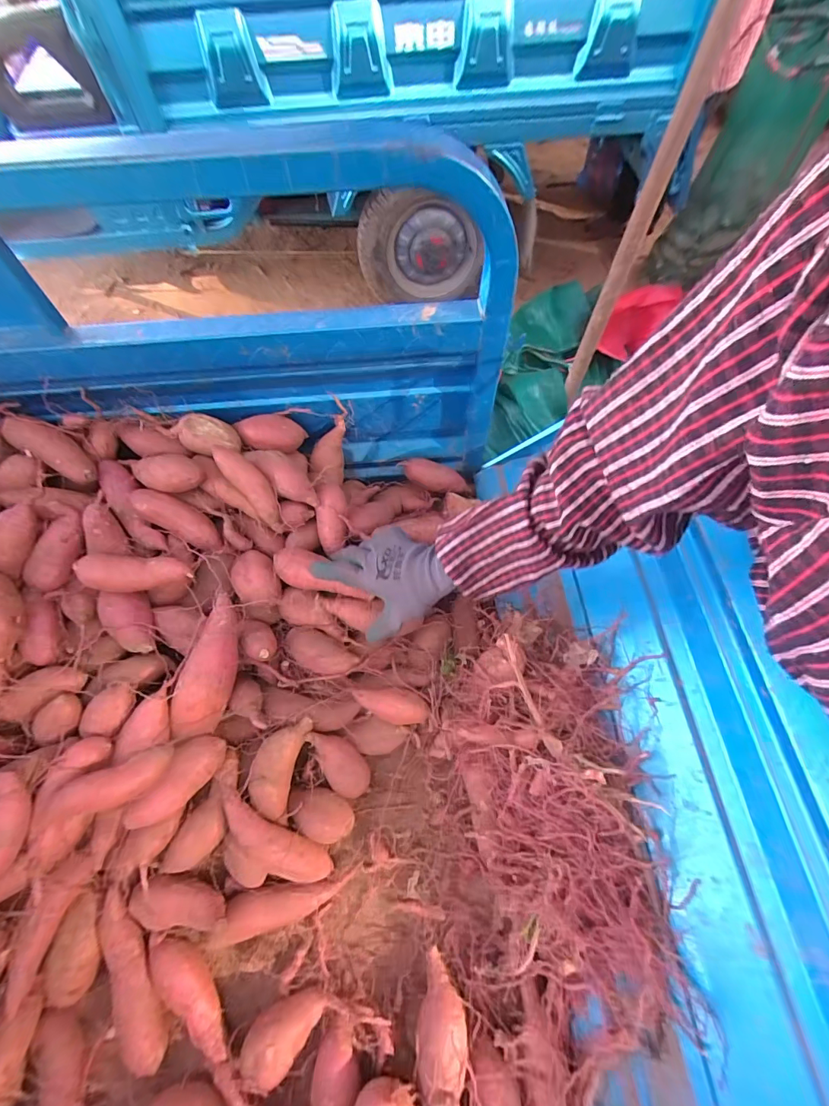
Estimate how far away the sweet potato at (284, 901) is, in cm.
46.2
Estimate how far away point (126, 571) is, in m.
0.491
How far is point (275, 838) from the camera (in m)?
0.444
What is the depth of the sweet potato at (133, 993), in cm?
43.3
